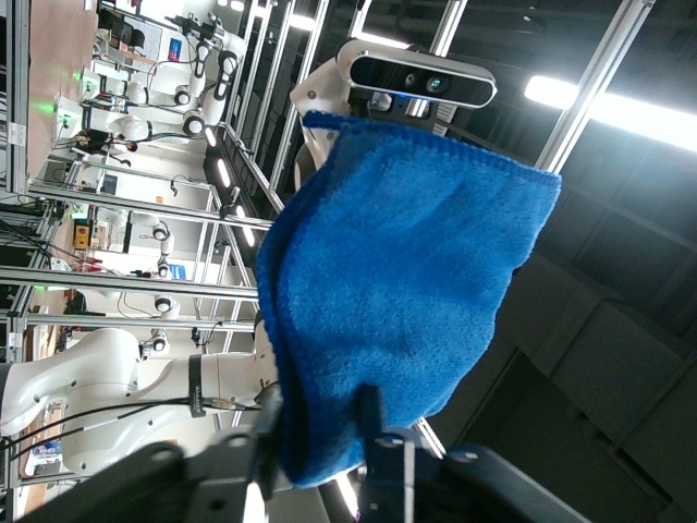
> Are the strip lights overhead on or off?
They are on.
> Between the surface at column 659, row 376 and the towel seen at column 403, row 293, what's the distance? Tell me briefly.
Best guess: 231.1 cm.
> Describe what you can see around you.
A blue cloth is hanging in front of your camera, with your dark gripper fingers at the bottom of the view. Around it are white robot arms, metal frames and bright strip lights, and the room appears turned on its side. A camera with a glossy dark front is mounted near the top.
> In this picture, how far from the camera is the surface at column 590, row 340? Tell me briefly.
Close to 221.9 cm.
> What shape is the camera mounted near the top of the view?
It is a long bar with rounded ends.
